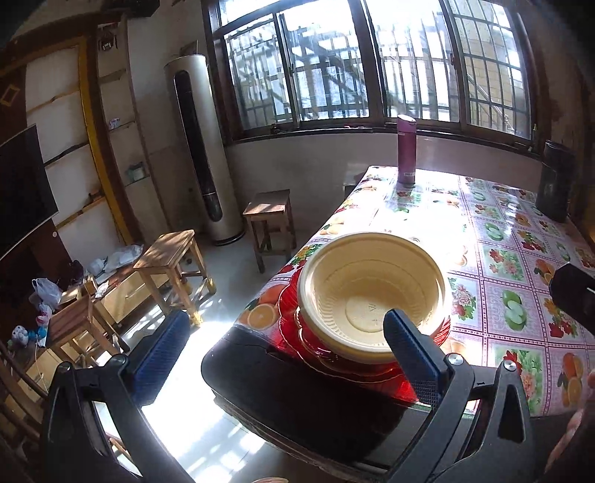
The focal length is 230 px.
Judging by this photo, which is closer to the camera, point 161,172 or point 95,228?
point 95,228

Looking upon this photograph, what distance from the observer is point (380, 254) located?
0.765 ft

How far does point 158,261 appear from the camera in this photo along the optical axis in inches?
40.37

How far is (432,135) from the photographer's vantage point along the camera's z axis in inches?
42.05

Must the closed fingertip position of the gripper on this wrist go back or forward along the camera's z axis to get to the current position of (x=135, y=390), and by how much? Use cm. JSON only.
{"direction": "back", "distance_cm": 7.6}

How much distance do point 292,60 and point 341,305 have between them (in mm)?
1841

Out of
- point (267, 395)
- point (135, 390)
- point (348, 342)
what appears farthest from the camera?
point (267, 395)

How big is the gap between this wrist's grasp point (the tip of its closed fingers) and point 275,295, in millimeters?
195

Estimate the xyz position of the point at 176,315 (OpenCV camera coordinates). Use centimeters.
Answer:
(-5.2, 3.4, 9.7)

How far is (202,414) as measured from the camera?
756 mm

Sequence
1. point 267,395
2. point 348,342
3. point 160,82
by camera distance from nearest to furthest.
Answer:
1. point 348,342
2. point 267,395
3. point 160,82

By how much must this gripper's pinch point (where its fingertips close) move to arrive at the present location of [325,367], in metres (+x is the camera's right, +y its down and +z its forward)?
(0.039, 0.083, 0.063)

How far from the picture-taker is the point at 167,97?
139.3 cm

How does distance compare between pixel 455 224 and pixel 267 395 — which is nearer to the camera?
pixel 267 395

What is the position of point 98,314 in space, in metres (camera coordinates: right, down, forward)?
(-1.042, 0.393, 0.917)

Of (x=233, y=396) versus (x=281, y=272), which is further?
(x=281, y=272)

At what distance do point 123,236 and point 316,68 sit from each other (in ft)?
6.398

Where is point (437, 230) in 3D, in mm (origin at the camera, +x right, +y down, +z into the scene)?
(314, -27, 398)

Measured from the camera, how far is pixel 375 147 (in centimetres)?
130.9

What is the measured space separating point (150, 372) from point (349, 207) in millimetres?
521

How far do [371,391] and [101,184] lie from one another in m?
1.897

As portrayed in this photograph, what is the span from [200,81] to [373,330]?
6.278ft

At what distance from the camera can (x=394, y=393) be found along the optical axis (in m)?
0.172

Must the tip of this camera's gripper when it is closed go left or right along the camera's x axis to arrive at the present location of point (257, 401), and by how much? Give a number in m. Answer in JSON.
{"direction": "left", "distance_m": 0.028}

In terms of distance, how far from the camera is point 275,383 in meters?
0.207

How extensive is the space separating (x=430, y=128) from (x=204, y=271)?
1731 millimetres

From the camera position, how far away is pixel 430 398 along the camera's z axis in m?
0.056
